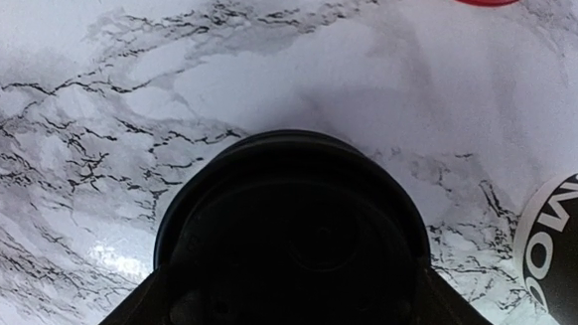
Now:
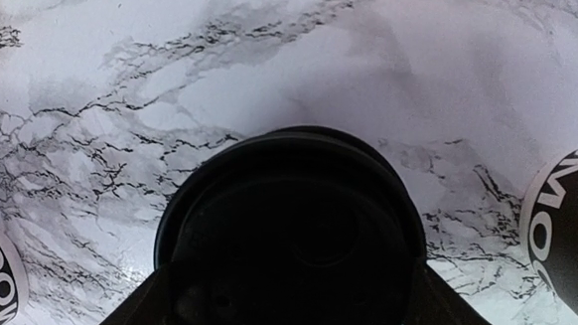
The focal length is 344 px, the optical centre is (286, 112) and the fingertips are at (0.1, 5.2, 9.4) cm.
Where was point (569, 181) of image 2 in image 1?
[573, 205]
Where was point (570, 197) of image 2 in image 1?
[574, 222]
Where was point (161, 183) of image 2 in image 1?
[148, 178]
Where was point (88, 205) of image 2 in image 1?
[62, 196]
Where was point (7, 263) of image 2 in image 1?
out of view
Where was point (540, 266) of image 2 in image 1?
[535, 283]
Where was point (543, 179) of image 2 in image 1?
[543, 199]
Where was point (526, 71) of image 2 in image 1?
[537, 91]
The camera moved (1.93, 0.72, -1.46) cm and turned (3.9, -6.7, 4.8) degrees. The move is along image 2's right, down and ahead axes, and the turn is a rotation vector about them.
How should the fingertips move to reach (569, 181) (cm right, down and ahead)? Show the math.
Same point in image 1: (573, 205)
Lens distortion: too large to triangulate
Depth by eye ≈ 9.7 cm
Right of the camera ≈ 10.6 cm
Down from the camera ≈ 2.6 cm
From the fingertips = (right, down, depth) - fingertips = (10.6, 2.6, 9.7) - (0.1, 5.2, 9.4) = (10.5, -2.6, 0.3) cm
Is that point where the fingertips would close? no
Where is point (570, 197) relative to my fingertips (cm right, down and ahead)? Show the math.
Same point in image 1: (574, 222)
Lens distortion: too large to triangulate
Depth by eye ≈ 9.1 cm
Right of the camera ≈ 10.2 cm
Down from the camera ≈ 3.0 cm
From the fingertips = (right, down, depth) - fingertips = (10.2, 3.0, 9.1) - (0.1, 5.2, 9.4) = (10.1, -2.2, -0.3) cm
Is that point where the fingertips would close? no
